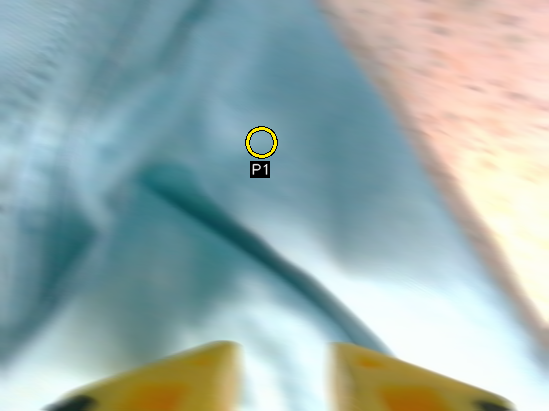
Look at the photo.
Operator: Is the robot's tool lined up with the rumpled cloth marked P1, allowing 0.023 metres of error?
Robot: No
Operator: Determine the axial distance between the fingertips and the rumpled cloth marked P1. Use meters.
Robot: 0.045 metres
